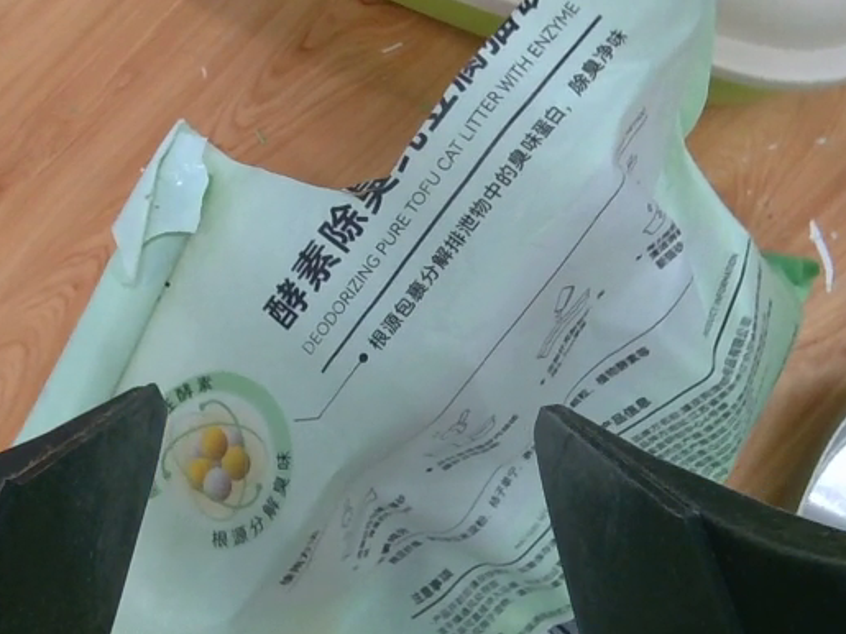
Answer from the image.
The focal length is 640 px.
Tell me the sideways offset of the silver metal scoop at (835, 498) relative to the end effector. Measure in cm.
The lateral shift required before the jaws line up with the silver metal scoop at (835, 498) is 21.2 cm to the right.
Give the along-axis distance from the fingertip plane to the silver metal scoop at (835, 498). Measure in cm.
Looking down the gripper's axis, the fingertips are behind the silver metal scoop at (835, 498) by 4.4 cm.
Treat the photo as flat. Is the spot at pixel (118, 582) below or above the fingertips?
The spot at pixel (118, 582) appears below the fingertips in the photo.
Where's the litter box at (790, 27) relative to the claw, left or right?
To reach the litter box at (790, 27), the hand has to go right.
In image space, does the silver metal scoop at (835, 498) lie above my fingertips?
No.
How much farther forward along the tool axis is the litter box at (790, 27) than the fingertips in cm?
Along the tool axis, the litter box at (790, 27) sits beyond the tool tip by 14.5 cm.
